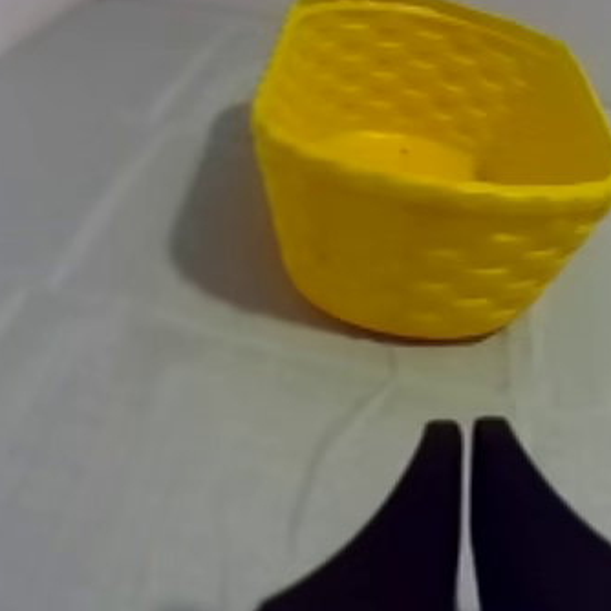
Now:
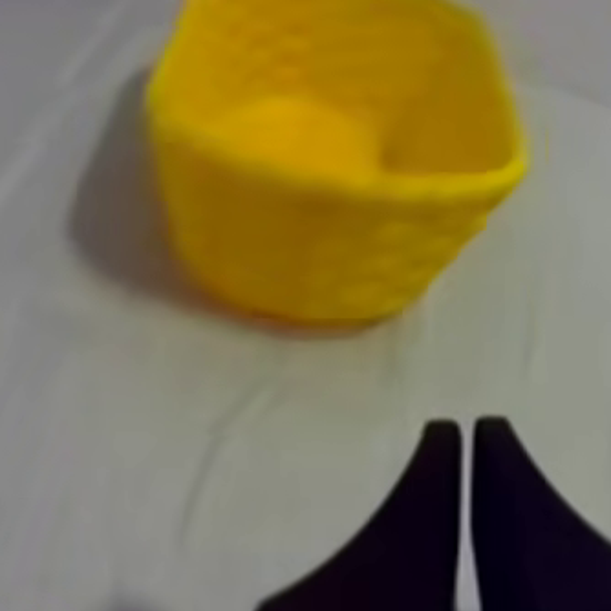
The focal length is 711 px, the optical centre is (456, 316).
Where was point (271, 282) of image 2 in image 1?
[381, 293]
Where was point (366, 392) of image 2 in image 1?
[476, 404]
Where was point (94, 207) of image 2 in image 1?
[196, 230]
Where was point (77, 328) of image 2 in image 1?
[183, 342]
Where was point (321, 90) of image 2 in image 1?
[417, 118]
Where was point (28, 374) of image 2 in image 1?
[132, 385]
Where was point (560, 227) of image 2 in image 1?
out of view
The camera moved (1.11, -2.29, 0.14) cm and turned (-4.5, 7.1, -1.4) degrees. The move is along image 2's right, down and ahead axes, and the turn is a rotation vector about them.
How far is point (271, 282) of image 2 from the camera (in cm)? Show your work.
Match in image 1: (381, 293)
Lens distortion: small
Without the rotation = (381, 293) rotated by (4.5, -7.1, 1.4) degrees = (291, 233)
Shift in y = 233 - 282 = -49 px
Pixels from centre = 233 - 316 = -83 px
Depth = (focal length × move down - pixels from centre × move ahead) / shift = (711 × (-2.29) - (-83) × 0.14) / (-49) = (-1628.19 - (-11.62)) / (-49) = -1616.57 / (-49) = 33.0 cm
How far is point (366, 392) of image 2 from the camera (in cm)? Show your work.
Match in image 1: (476, 404)
Lens distortion: small
Without the rotation = (476, 404) rotated by (4.5, -7.1, 1.4) degrees = (386, 347)
Shift in y = 347 - 392 = -45 px
Pixels from centre = 347 - 316 = 31 px
Depth = (focal length × move down - pixels from centre × move ahead) / shift = (711 × (-2.29) - 31 × 0.14) / (-45) = (-1628.19 - 4.34) / (-45) = -1632.53 / (-45) = 36.3 cm
